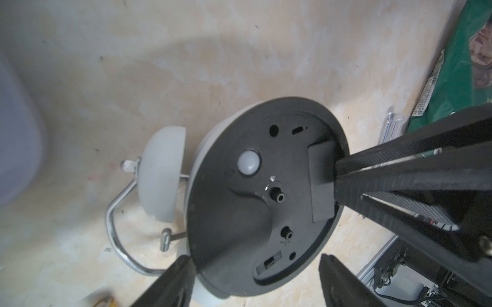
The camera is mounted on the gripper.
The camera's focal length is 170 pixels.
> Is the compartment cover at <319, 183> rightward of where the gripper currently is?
Yes
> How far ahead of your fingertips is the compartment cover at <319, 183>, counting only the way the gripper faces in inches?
0.8 inches
